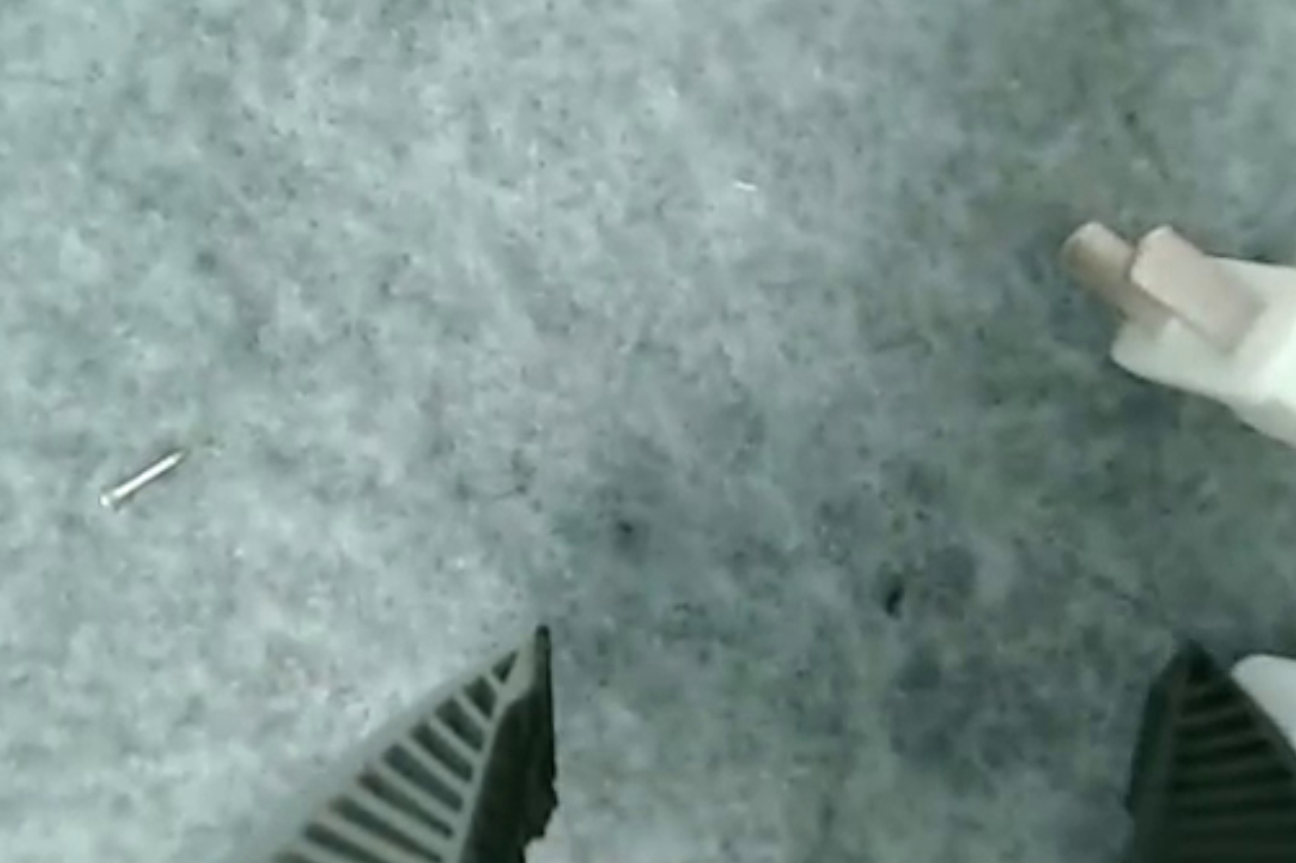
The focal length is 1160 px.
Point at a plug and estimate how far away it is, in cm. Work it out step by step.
Pixel: (1230, 333)
Edges: (1212, 398), (1277, 267)
Apparent size = sqrt((1277 - 1212)^2 + (398 - 267)^2) = 146 px
Real size ≈ 1.4 cm
Depth = focal length * real size / apparent size = 1160 * 1.4 / 146 = 11.1 cm
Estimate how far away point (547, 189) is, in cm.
12.9
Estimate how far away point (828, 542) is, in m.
0.137
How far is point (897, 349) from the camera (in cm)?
13.5
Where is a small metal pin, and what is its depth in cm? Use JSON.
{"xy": [171, 462], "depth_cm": 12.9}
